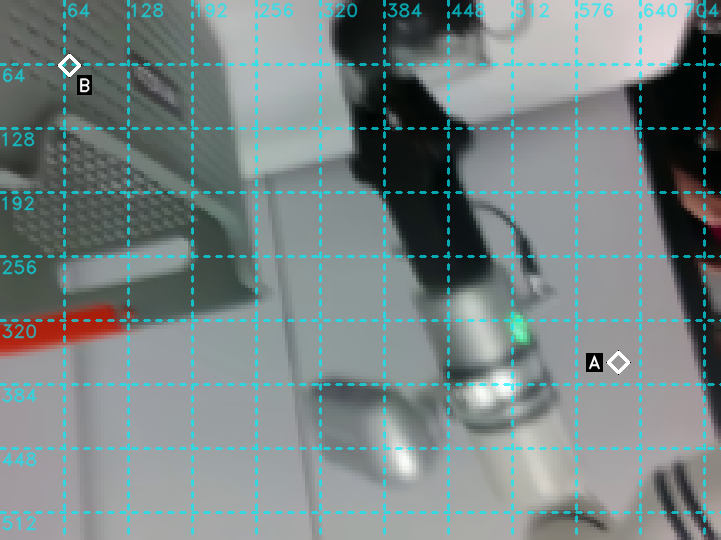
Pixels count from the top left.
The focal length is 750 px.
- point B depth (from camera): 31.9cm
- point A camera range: 73.5cm
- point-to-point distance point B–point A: 58.4cm
